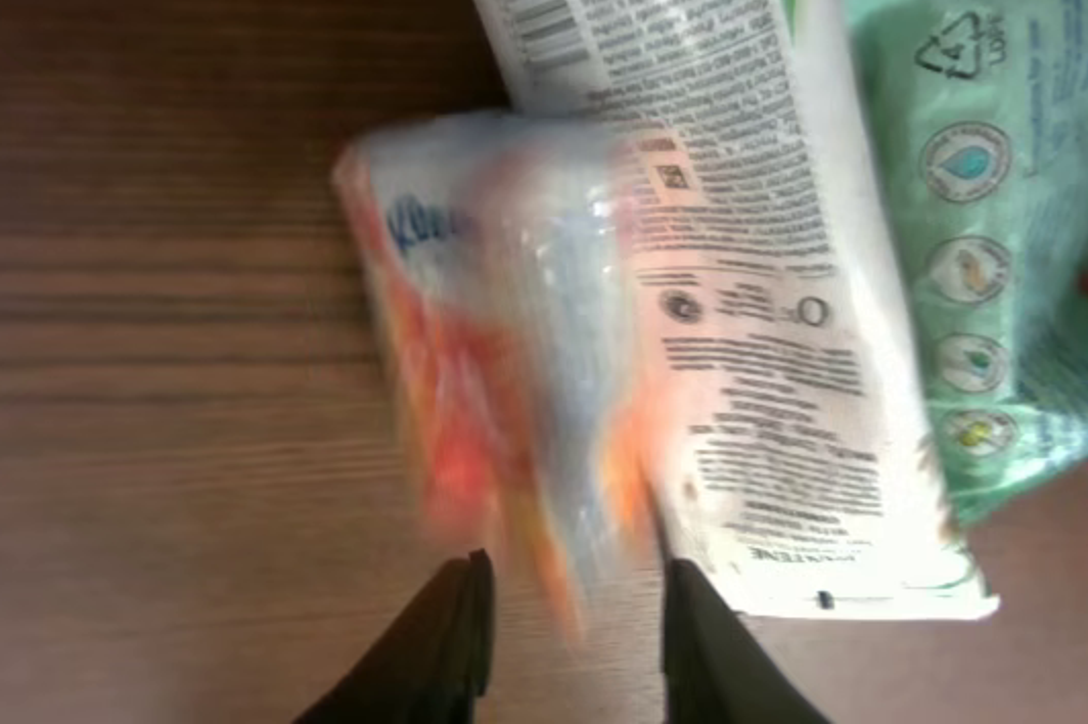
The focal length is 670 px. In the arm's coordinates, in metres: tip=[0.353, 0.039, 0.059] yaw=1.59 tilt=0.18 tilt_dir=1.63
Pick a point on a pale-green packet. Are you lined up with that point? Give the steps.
Pale-green packet: at (1013, 76)
Spot straight below the gripper: (511, 384)
Offset right in the image ~ 0.076 m
Offset up in the image ~ 0.069 m
Image right, in the arm's axes = (cos(yaw), sin(yaw)) = (cos(1.59), sin(1.59)) = (-0.019, 1.000)
Image up, in the arm's axes = (-sin(yaw), cos(yaw)) = (-1.000, -0.019)
Move = offset right * image right + offset up * image up = 0.076 * (-0.019, 1.000) + 0.069 * (-1.000, -0.019) = (-0.070, 0.075) m
New position = tip + move = (0.353, 0.039) + (-0.070, 0.075) = (0.283, 0.114) m
Distance to move = sqrt((-0.070)**2 + 0.075**2) = 0.103 m
Lined up (within 0.02 m)? 0.103 >= 0.02, so no
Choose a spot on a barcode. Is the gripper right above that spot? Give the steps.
Barcode: at (547, 29)
Spot straight below the gripper: (511, 384)
Offset right in the image ~ 0.004 m
Offset up in the image ~ 0.075 m
Image right, in the arm's axes = (cos(yaw), sin(yaw)) = (cos(1.59), sin(1.59)) = (-0.019, 1.000)
Image up, in the arm's axes = (-sin(yaw), cos(yaw)) = (-1.000, -0.019)
Move = offset right * image right + offset up * image up = 0.004 * (-0.019, 1.000) + 0.075 * (-1.000, -0.019) = (-0.075, 0.003) m
New position = tip + move = (0.353, 0.039) + (-0.075, 0.003) = (0.278, 0.042) m
Distance to move = sqrt((-0.075)**2 + 0.003**2) = 0.075 m
Lined up (within 0.02 m)? 0.075 >= 0.02, so no
